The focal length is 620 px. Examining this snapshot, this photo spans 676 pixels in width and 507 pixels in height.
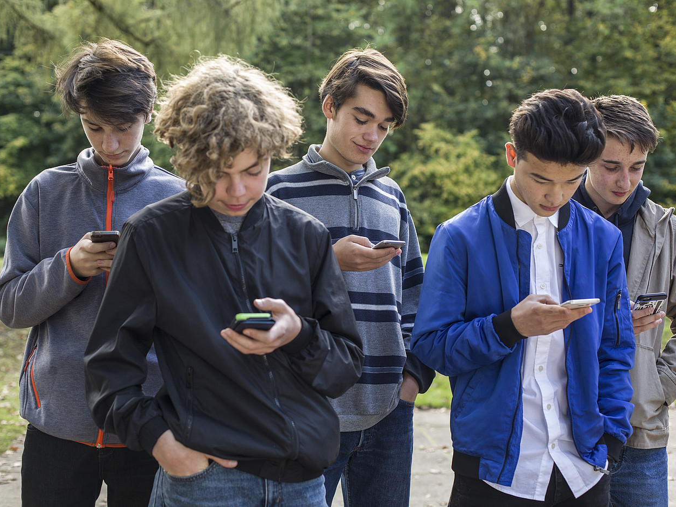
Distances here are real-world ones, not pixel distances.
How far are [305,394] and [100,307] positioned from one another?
60cm

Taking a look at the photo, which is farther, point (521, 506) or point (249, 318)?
point (521, 506)

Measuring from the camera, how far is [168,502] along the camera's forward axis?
5.60ft

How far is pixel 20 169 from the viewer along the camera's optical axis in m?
20.7

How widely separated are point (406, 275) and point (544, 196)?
31.5 inches

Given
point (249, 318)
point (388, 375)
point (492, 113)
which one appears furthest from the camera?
point (492, 113)

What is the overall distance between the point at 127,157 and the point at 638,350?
2.13 meters

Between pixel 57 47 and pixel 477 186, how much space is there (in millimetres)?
10151

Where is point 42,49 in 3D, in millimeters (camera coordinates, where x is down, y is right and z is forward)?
(-2201, -3189, 6694)

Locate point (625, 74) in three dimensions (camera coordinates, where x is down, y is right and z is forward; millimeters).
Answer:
(-4679, 7494, 16050)

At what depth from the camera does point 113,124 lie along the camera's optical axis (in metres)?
2.19

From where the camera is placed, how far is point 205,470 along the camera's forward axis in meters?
1.65

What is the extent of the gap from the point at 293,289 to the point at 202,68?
0.67 meters

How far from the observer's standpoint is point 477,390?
80.5 inches

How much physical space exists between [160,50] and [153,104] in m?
5.63

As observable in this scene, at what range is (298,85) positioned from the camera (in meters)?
16.4

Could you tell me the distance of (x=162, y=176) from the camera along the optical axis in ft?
8.05

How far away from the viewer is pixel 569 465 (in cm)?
199

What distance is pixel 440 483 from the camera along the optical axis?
468 centimetres

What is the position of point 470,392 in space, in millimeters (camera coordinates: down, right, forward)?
(463, 444, 2059)

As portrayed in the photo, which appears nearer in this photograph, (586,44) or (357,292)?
(357,292)

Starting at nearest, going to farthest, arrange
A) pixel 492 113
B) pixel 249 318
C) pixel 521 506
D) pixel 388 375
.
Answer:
pixel 249 318
pixel 521 506
pixel 388 375
pixel 492 113

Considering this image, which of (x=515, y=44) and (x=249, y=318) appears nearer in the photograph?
(x=249, y=318)
